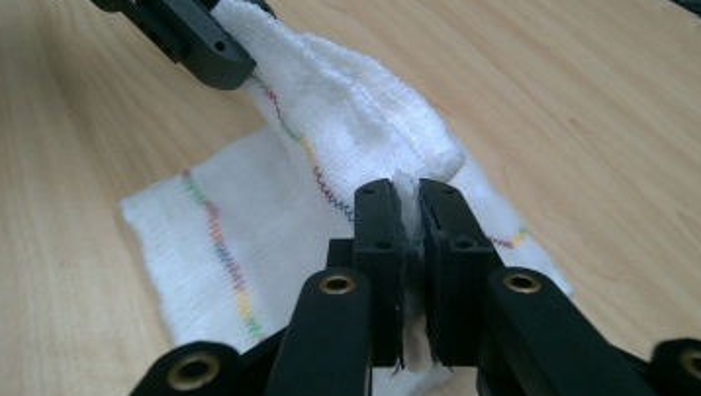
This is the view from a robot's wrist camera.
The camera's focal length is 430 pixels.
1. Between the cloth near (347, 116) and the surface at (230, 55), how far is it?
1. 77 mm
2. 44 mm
2. 44 mm
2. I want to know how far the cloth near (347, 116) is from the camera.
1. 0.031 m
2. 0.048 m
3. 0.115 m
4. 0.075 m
3. 0.115 m
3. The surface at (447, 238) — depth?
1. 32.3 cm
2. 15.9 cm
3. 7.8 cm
3. 7.8 cm
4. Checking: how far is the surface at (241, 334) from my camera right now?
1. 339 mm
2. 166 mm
2. 166 mm
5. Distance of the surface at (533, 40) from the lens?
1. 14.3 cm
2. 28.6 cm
2. 28.6 cm
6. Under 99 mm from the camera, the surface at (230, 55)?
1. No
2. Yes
1. No
